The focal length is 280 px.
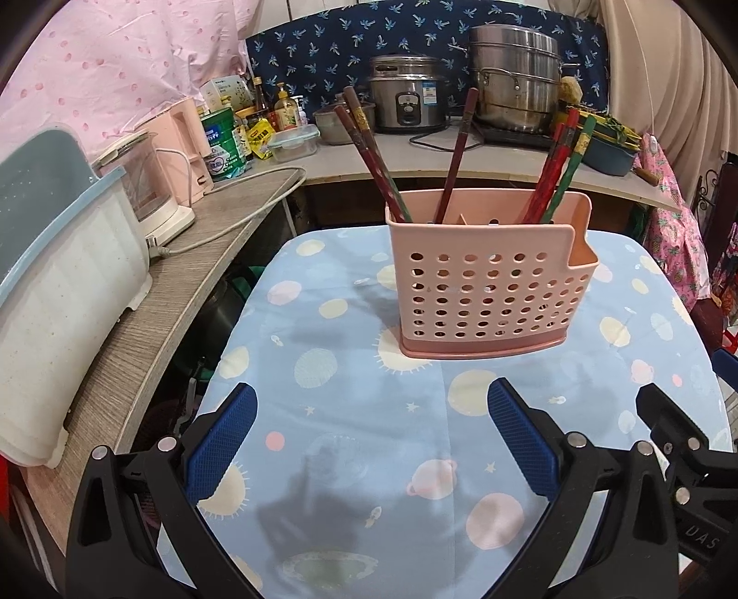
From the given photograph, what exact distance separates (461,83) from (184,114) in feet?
3.154

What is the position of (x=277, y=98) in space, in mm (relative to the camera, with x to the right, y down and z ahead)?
(-381, -826, 909)

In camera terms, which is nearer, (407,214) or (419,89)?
(407,214)

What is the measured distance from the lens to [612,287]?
291mm

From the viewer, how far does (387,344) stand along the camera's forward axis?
29.2 cm

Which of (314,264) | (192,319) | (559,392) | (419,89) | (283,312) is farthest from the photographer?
(419,89)

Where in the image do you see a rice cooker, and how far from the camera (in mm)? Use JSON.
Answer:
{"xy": [406, 99], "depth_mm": 664}

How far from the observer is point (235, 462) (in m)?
0.214

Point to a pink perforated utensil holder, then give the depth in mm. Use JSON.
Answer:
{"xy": [489, 286], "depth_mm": 210}

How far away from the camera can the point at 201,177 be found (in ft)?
1.770

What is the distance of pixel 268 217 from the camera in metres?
0.596

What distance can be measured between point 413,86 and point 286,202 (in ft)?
1.638

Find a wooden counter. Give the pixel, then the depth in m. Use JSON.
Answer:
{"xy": [152, 318], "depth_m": 0.278}

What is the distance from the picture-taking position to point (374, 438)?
0.732 ft

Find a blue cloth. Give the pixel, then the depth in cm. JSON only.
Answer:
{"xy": [351, 415], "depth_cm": 24.2}

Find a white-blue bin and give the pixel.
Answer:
(56, 295)

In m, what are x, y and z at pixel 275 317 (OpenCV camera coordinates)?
(-0.119, 0.023, 0.342)

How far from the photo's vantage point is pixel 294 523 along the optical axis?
0.173 m

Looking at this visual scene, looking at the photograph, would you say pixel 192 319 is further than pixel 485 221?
Yes

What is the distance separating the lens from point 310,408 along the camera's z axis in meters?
0.251

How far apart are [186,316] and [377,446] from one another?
0.251m

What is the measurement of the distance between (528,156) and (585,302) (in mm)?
499
